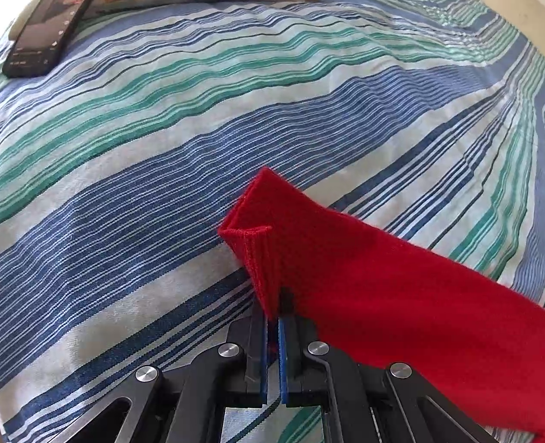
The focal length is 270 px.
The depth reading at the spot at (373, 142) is 163 mm.
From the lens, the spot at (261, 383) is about 64 mm away.
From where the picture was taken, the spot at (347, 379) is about 61 mm away.
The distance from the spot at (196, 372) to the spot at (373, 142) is 164 mm.
